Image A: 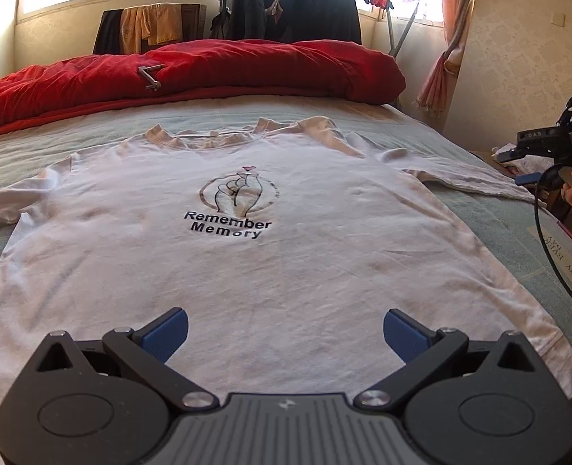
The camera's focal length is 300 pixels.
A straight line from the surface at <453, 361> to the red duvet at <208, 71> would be seventy-seven centimetres long.
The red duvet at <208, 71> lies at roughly sixty-six centimetres from the camera.
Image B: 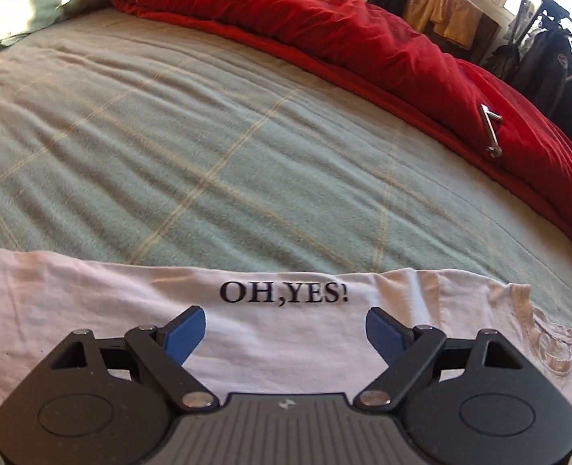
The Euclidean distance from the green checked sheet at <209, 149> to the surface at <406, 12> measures one hundred forty-six centimetres.
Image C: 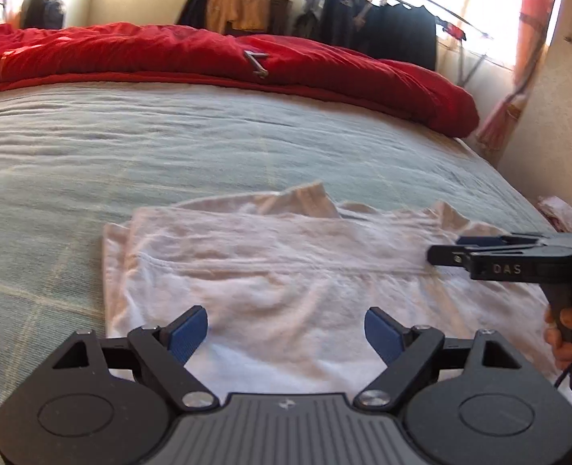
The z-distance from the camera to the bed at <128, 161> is thirty centimetres.
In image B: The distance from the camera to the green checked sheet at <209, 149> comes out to twenty-seven centimetres.
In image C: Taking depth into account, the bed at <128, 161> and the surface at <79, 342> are twenty-seven centimetres apart.
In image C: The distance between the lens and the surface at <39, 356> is eleven centimetres.
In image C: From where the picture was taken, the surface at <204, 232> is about twenty-three centimetres away.
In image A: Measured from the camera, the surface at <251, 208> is twenty-seven centimetres away.
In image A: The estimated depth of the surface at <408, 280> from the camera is twenty-two centimetres.
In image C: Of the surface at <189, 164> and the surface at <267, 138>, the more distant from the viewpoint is the surface at <267, 138>.
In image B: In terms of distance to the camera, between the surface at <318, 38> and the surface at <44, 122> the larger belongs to the surface at <318, 38>.
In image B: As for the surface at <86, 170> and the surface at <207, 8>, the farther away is the surface at <207, 8>.
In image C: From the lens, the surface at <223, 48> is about sixty-seven centimetres away.
